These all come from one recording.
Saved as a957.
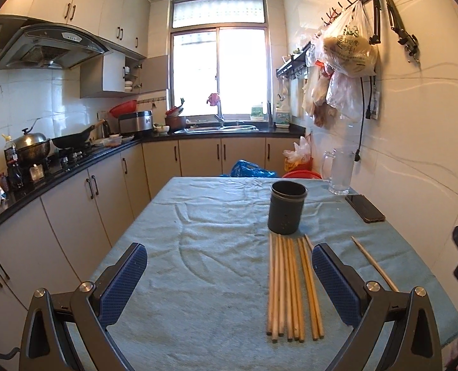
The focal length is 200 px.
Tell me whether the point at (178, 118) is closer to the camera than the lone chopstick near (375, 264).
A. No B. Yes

A.

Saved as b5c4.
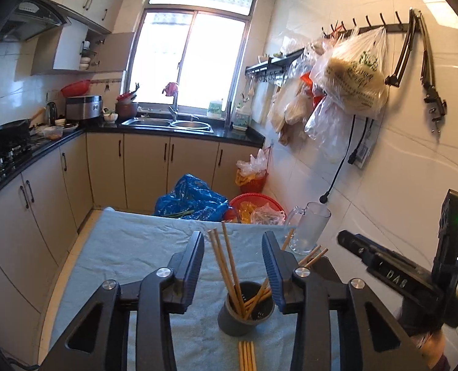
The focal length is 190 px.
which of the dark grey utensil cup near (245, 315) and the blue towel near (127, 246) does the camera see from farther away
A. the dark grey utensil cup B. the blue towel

B.

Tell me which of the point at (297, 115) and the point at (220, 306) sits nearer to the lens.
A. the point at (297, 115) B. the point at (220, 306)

B.

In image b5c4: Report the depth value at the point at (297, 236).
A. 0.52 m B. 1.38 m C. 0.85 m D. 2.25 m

A.

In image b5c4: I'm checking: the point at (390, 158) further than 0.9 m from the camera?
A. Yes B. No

B.

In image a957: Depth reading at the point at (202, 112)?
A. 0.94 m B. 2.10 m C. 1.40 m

B.

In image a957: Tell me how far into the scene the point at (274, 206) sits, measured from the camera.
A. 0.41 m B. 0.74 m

A.

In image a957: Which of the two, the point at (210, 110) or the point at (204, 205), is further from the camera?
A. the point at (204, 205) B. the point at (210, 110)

B.

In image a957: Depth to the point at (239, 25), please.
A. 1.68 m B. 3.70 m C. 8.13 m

A.

